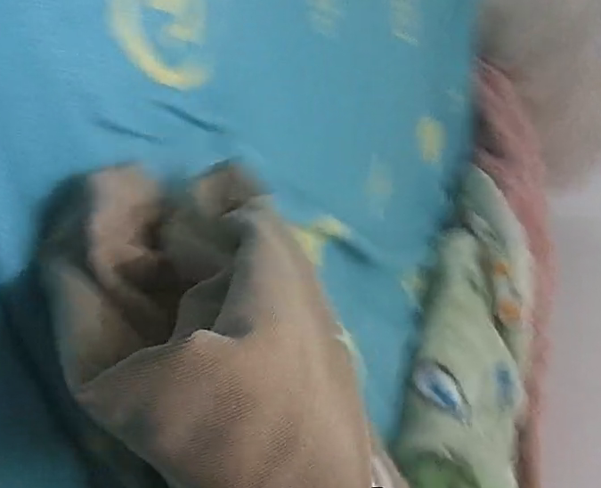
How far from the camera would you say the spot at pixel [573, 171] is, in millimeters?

1170 mm

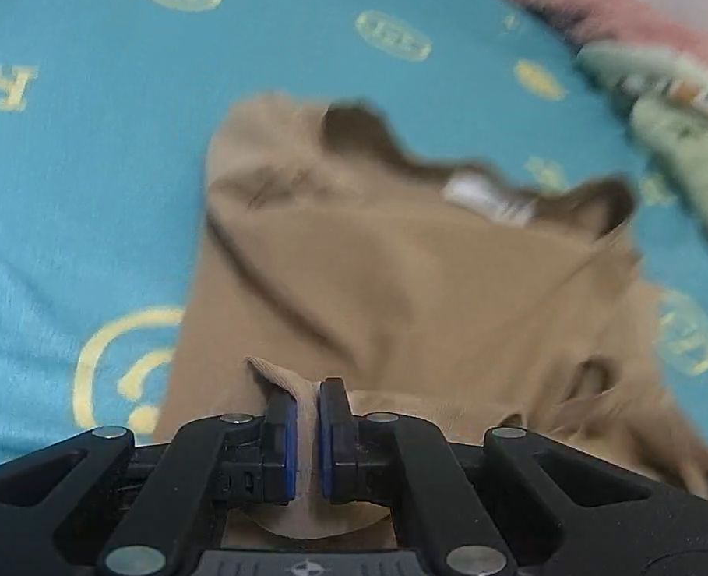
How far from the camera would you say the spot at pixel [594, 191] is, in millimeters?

336 mm

